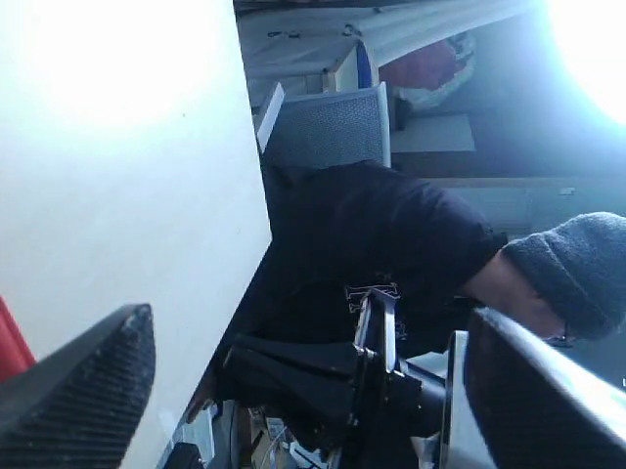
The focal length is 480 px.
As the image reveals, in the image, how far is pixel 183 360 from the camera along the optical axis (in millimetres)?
522

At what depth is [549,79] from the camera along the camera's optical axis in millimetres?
2061

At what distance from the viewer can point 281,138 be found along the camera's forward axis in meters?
1.116

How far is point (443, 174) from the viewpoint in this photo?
2361mm

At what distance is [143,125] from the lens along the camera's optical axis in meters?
0.444

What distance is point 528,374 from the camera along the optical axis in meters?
0.091

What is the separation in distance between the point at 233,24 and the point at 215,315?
38.7cm

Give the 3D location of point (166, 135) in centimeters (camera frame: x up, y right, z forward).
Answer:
(7.8, -14.5, 48.5)

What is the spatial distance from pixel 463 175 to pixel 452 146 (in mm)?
161

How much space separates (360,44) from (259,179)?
2.642 feet

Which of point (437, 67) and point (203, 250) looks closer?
point (203, 250)

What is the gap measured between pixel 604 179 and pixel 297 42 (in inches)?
62.21

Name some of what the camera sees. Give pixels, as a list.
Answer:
- person (392, 245)

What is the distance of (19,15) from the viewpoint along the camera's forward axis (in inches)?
12.07

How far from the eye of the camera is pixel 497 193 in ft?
7.764

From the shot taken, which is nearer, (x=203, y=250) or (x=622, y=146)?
(x=203, y=250)

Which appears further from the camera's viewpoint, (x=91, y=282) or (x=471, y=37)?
(x=471, y=37)

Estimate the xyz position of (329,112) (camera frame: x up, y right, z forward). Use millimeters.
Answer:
(226, 41, 1090)
